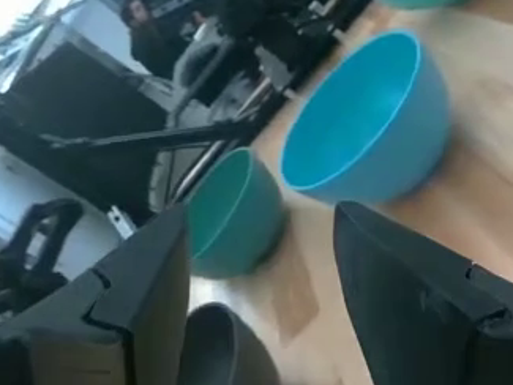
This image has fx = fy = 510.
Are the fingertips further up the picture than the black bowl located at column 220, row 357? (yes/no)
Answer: Yes.
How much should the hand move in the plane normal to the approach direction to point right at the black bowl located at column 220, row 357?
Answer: To center the black bowl located at column 220, row 357 on the tool axis, the gripper moves 0.2 in left and 10.0 in down.
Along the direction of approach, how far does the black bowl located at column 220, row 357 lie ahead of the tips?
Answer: Along the tool axis, the black bowl located at column 220, row 357 sits beyond the tool tip by 8.6 in.
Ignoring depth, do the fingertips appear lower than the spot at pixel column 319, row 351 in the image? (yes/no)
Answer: No.
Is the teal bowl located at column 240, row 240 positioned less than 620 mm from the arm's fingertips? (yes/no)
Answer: Yes
